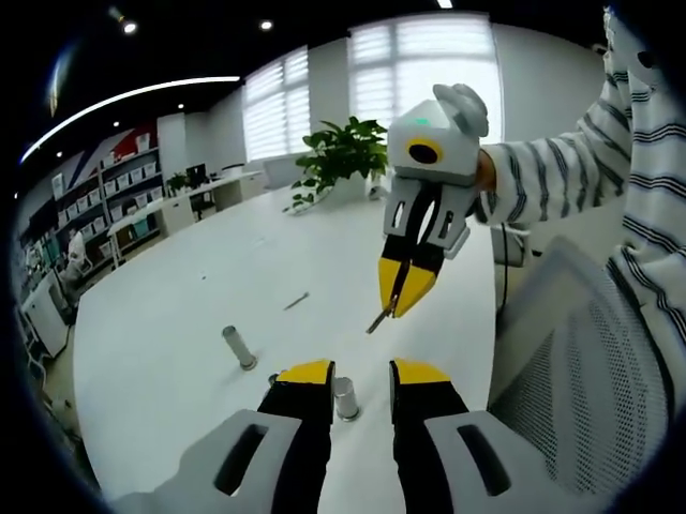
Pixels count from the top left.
(1) Say the depth of the point at (187, 138). Round it. Write numbers in words.
Solution: three hundred fifty-three centimetres
(2) What's the 3D distance the point at (187, 138) to the point at (212, 117)? Round it. Write numbers in words.
Solution: eighty centimetres
(3) Tell me if the point at (212, 117) is beyond 200 centimetres from the camera.
Solution: yes
